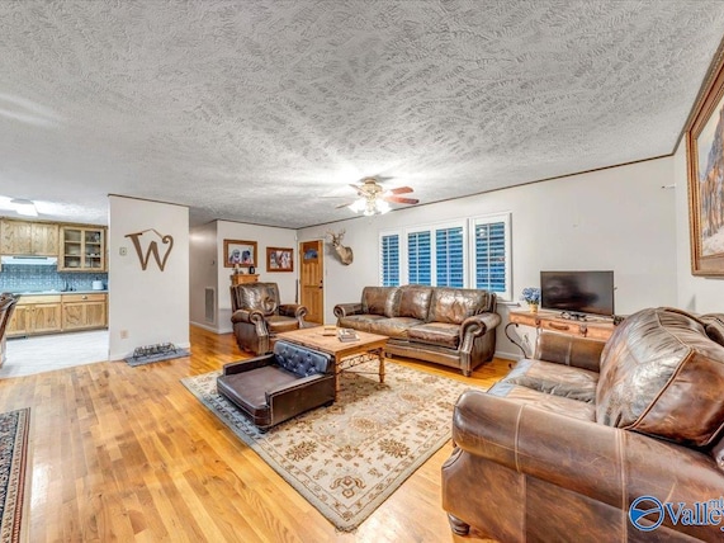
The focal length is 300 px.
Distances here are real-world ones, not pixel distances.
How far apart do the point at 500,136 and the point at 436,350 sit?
8.27 feet

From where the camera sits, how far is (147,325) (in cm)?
452

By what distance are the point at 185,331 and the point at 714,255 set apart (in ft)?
19.9

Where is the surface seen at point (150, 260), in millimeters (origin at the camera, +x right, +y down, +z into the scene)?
(-3276, -167, 4554)

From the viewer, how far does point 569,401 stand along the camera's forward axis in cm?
180

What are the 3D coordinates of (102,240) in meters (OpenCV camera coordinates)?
(-6.03, -0.72, 6.81)

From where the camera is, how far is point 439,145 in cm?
273

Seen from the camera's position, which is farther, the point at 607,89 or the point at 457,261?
the point at 457,261

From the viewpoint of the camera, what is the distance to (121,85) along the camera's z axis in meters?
1.77

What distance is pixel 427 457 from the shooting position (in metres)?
2.07

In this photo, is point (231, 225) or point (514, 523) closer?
point (514, 523)

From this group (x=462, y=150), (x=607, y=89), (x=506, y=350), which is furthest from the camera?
(x=506, y=350)

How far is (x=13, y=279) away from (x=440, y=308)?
8.46 m

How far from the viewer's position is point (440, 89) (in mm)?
1889

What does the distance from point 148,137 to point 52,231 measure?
607 centimetres

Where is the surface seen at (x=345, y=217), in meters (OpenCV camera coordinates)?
(-0.35, -1.13, 6.29)

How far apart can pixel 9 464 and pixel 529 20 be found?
3958 mm

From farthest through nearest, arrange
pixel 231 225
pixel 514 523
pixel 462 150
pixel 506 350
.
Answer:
1. pixel 231 225
2. pixel 506 350
3. pixel 462 150
4. pixel 514 523

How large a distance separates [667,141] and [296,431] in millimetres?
4132

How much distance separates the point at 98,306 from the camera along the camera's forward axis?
21.3 feet

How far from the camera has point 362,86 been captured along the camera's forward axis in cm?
183

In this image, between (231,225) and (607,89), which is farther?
(231,225)

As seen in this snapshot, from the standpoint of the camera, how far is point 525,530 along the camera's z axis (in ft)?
3.98
